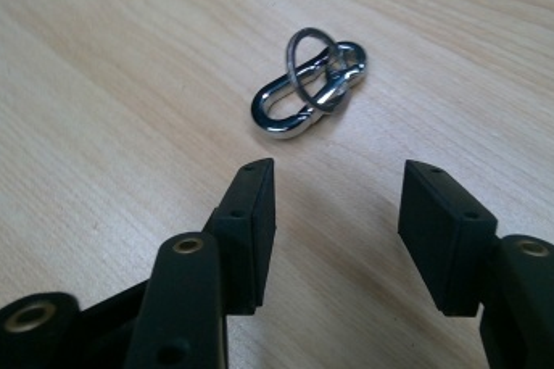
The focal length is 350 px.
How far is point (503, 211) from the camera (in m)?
0.112
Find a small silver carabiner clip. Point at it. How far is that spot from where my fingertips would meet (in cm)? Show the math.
Where the fingertips would meet: pixel (337, 195), depth ≈ 11.2 cm
Small silver carabiner clip: pixel (340, 60), depth ≈ 12.9 cm
Forward = object depth − fingertip depth = 12.9 − 11.2 = 1.7 cm
Right of the fingertips ≈ 0.2 cm
Down from the fingertips ≈ -4.9 cm
Total distance = √(forward² + right² + down²) = √(1.7² + 0.2² + (-4.9)²) = 5.2 cm
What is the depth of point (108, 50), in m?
0.146
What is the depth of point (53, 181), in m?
0.129
